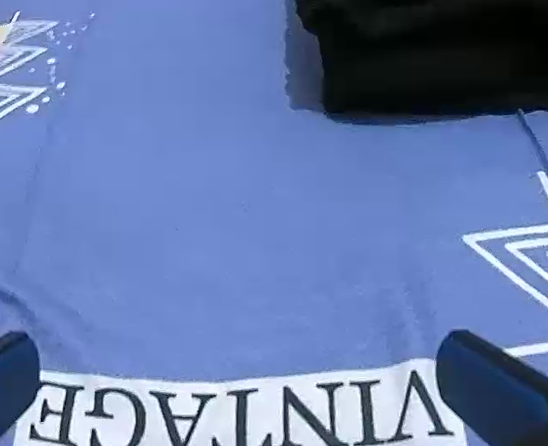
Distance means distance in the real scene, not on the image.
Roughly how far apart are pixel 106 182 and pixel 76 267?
58 mm

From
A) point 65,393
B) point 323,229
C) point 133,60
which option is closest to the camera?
point 65,393

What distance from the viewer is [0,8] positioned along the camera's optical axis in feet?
1.57

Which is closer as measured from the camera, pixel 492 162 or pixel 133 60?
pixel 492 162

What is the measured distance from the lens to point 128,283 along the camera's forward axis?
0.30m

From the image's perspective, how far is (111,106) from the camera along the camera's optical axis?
0.38m

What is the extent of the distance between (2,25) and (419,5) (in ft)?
1.06

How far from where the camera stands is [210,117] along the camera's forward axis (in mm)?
369

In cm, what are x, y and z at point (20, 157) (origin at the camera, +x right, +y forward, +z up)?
(-14.8, 35.3, 3.7)

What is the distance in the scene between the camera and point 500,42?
33.1cm

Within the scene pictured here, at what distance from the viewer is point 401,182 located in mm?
326

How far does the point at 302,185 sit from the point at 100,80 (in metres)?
0.16

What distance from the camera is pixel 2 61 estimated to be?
41.6 centimetres

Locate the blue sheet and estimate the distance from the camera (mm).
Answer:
[196, 201], 327 mm

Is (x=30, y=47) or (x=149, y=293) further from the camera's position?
(x=30, y=47)

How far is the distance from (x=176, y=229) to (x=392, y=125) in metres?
0.14

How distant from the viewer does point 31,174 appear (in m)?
0.34

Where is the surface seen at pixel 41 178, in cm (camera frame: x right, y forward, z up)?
(-13.0, 34.2, 2.4)
